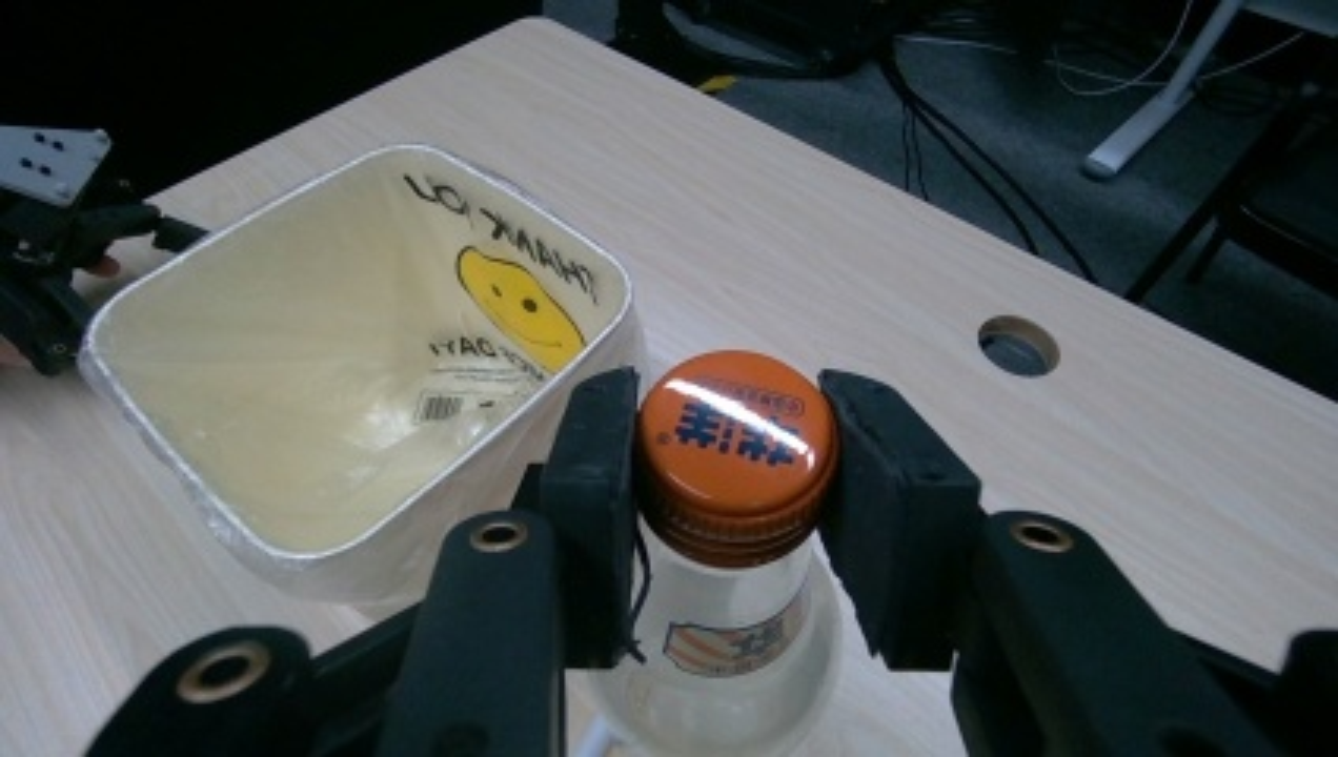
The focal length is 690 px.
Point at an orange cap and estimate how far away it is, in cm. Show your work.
Location: (736, 427)
Endpoints: (736, 351), (736, 566)
Apparent size = 566 - 351 = 215 px
Physical size ≈ 3.1 cm
Distance from the camera = focal length · physical size / apparent size = 690 · 3.1 / 215 = 9.9 cm
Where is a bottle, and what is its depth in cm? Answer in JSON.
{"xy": [758, 575], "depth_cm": 9.3}
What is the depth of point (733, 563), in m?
0.088
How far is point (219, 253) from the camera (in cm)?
27.7
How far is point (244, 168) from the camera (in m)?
0.527
